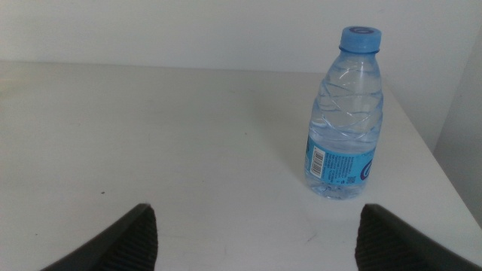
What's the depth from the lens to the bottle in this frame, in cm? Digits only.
30.0

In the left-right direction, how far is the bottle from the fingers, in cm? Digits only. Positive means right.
+8.4

